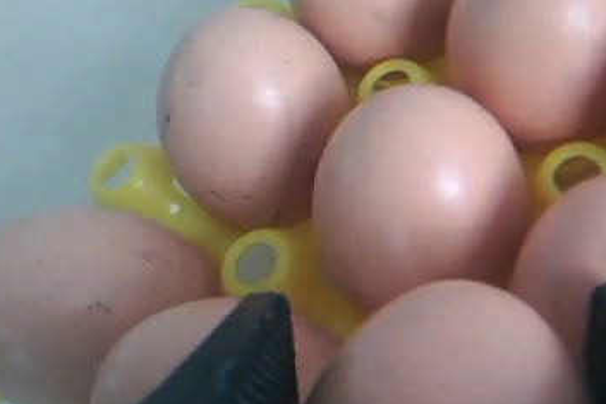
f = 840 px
Does reaching the yellow tray at 139,174 mean moving the hand left or right?

left

The yellow tray at 139,174: how far in front of the fingers, along the direction the hand points?

around 75 mm

